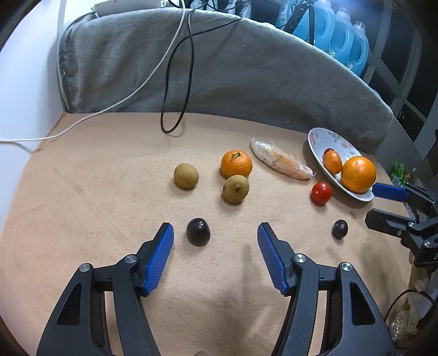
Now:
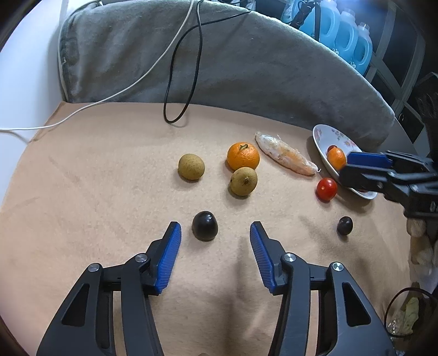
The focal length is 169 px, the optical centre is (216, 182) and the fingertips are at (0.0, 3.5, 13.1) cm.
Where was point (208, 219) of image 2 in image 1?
[200, 225]
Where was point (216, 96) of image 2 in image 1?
[212, 104]
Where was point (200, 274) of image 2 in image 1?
[194, 276]
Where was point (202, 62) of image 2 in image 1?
[196, 71]
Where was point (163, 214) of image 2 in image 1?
[159, 221]
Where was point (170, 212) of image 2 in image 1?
[166, 219]
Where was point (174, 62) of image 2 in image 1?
[169, 72]
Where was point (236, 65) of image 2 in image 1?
[230, 73]
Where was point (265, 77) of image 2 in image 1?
[259, 83]
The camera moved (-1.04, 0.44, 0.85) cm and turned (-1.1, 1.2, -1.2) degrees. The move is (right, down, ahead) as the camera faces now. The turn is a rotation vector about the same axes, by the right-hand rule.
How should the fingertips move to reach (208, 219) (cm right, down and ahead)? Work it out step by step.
Match in image 1: (200, 225)
Lens distortion: small
With the camera's turn undone = (200, 225) rotated by (1.1, -1.2, 1.2) degrees = (196, 221)
Disparity in x = 196 - 208 = -12 px
Pixels from centre = 196 - 216 = -20 px
Depth = (focal length · move right - pixels from centre · move ahead) / disparity = (169 · (-1.04) - (-20) · 0.85) / (-12) = (-175.76 - (-17)) / (-12) = -158.76 / (-12) = 13.2 cm
Right of the camera = (x - centre x) · depth / focal length = (208 - 216) · 13.2 / 169 = -0.6 cm
Down from the camera = (y - centre y) · depth / focal length = (219 - 182) · 13.2 / 169 = 2.9 cm
Offset = (right, down, depth) - fingertips = (-0.6, 2.9, 13.2) - (0.0, 3.5, 13.1) = (-0.6, -0.6, 0.1) cm
If I closed now, would that point be between the fingertips? yes
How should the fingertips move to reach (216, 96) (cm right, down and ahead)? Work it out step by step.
Match in image 1: (212, 104)
Lens distortion: small
With the camera's turn undone = (212, 104) rotated by (1.1, -1.2, 1.2) degrees = (210, 100)
Disparity in x = 210 - 216 = -6 px, too small to triangulate
Estimated depth ≈ 26.1 cm
Right of the camera ≈ 0.1 cm
Down from the camera ≈ -14.5 cm
Offset = (right, down, depth) - fingertips = (0.1, -14.5, 26.1) - (0.0, 3.5, 13.1) = (0.1, -18.0, 13.0) cm
If I closed now, would that point be between the fingertips? no
